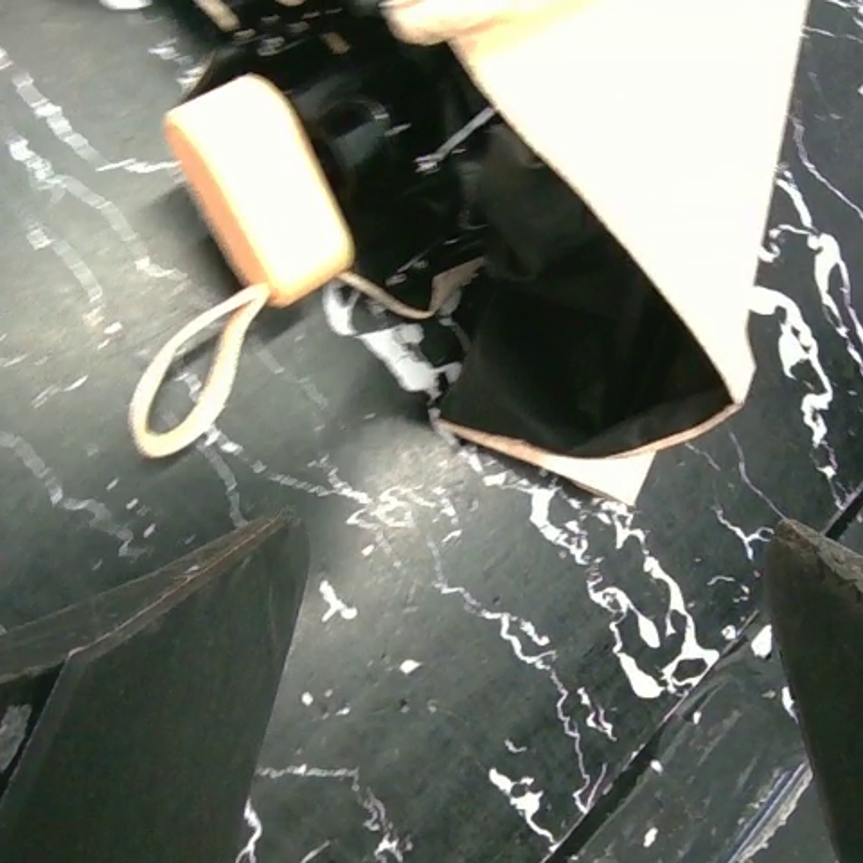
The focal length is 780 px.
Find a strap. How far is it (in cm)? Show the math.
Pixel: (160, 444)
Endpoints: (162, 345), (230, 386)
Span in pixels = √((230 - 162)² + (386 - 345)²) = 79 px
Real span ≈ 2.3 cm
Distance from the camera = focal length · real span / span in pixels = 780 · 2.3 / 79 = 22.7 cm
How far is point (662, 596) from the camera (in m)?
0.32
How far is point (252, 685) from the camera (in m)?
0.12
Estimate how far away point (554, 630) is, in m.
0.29
